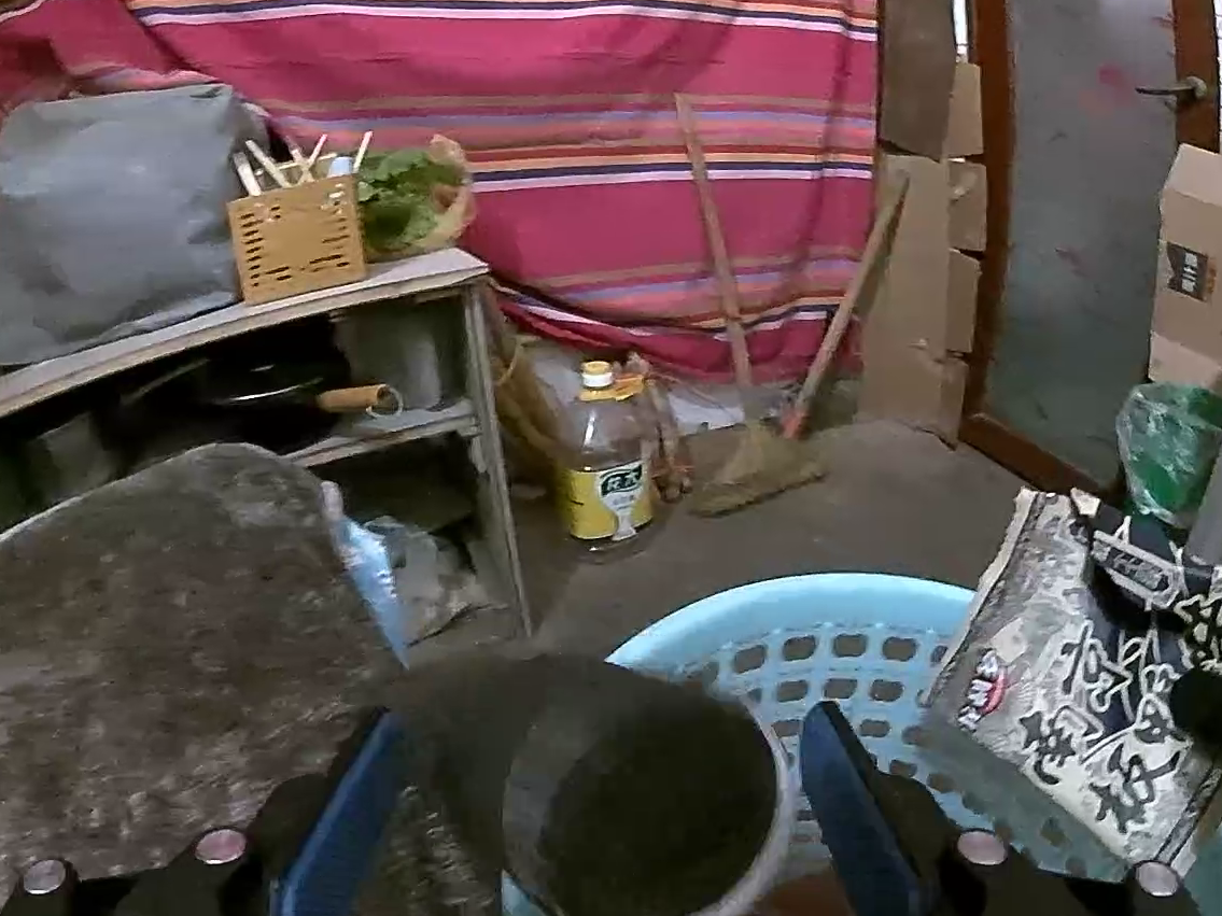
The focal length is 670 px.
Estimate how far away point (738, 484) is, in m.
1.29
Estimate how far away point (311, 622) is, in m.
0.28
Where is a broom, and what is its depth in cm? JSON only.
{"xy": [762, 465], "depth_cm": 131.3}
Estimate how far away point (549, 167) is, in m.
1.04
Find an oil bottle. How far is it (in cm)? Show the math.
Position in the image: (607, 495)
Edges: (598, 360), (611, 556)
Apparent span = √((611 − 598)² + (556 − 360)²) = 196 px
Real span ≈ 33.7 cm
Depth = focal length × real span / apparent span = 670 × 33.7 / 196 = 115.2 cm
